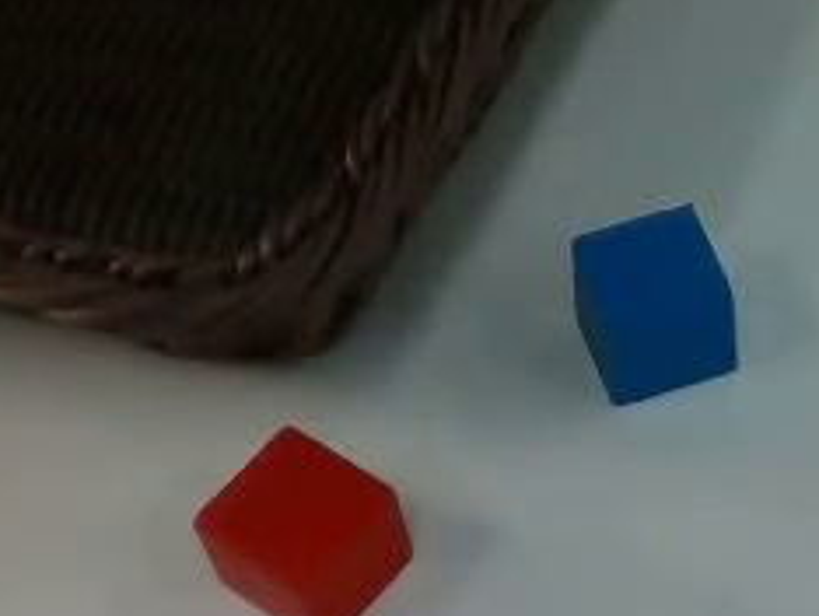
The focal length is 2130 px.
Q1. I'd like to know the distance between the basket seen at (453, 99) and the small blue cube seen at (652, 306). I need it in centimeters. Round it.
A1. 7 centimeters.

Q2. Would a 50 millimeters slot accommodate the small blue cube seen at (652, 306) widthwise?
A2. Yes.

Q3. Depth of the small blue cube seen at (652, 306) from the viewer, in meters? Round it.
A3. 0.46 meters.

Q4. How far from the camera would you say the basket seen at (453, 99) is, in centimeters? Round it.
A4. 48 centimeters.

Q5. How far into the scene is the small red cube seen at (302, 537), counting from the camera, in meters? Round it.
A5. 0.43 meters.

